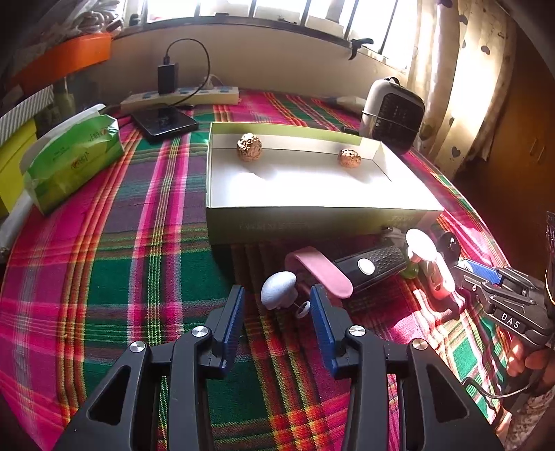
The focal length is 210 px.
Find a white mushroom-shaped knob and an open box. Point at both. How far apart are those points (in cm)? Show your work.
White mushroom-shaped knob: at (279, 290), depth ≈ 11.3 cm
Open box: at (312, 215), depth ≈ 14.7 cm
Gap in the image plane ≈ 4.9 cm
Depth gap = 14.7 - 11.3 = 3.4 cm
Total distance = √(gap in the image plane² + depth gap²) = √(4.9² + 3.4²) = 6.0 cm
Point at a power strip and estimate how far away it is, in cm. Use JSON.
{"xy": [180, 95], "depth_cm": 32.2}
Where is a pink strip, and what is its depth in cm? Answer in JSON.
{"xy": [323, 271], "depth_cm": 12.7}
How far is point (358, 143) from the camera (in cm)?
26.9
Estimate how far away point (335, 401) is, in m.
0.094
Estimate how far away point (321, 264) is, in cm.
13.0
